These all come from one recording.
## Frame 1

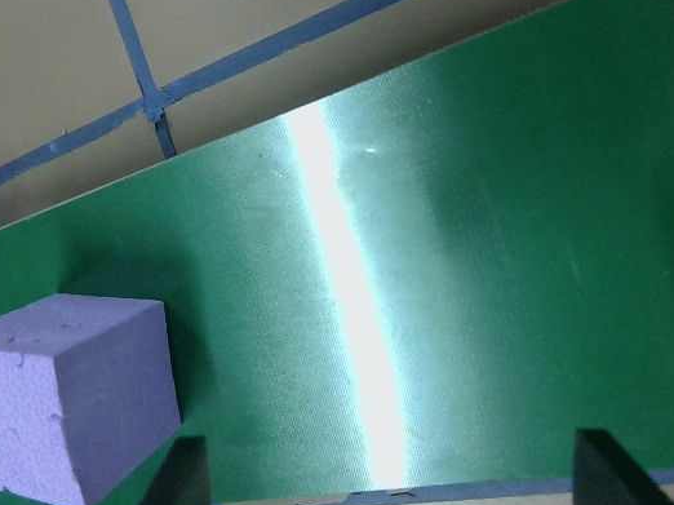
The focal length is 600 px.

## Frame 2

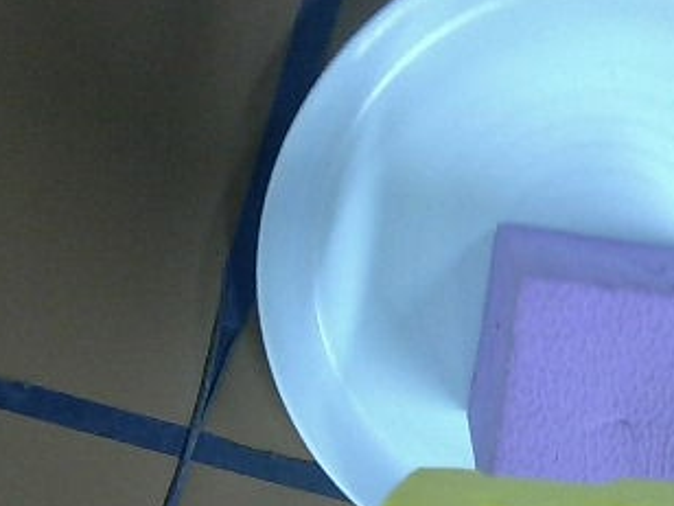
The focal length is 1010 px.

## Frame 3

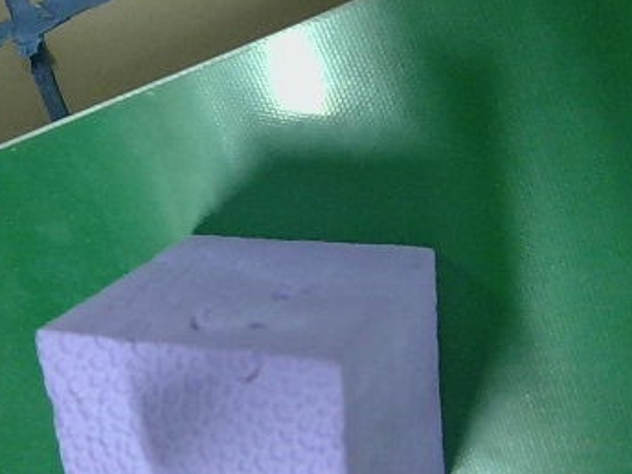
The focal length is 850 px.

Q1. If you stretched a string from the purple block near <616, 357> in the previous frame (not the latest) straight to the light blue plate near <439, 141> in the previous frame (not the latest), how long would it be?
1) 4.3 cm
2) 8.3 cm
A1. 2

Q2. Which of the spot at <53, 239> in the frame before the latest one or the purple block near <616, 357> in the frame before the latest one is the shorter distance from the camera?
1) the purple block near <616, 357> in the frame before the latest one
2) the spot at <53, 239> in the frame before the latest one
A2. 1

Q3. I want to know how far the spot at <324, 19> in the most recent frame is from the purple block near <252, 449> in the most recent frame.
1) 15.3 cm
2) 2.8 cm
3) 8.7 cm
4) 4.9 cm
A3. 3

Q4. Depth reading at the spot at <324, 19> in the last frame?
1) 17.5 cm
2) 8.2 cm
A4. 1

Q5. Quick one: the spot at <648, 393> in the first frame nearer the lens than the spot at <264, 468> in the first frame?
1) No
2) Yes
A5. 2

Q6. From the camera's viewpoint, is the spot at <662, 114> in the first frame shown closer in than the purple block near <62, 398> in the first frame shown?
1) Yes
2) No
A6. 1

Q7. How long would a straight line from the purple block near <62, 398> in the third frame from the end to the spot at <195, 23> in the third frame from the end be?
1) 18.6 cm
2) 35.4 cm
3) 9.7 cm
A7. 1

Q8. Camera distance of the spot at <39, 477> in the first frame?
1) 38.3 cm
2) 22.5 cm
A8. 2

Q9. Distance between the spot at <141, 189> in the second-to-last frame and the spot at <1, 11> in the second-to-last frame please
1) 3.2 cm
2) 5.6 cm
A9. 2

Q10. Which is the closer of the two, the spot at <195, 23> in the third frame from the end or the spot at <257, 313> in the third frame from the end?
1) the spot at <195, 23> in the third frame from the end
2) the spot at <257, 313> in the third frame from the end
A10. 2

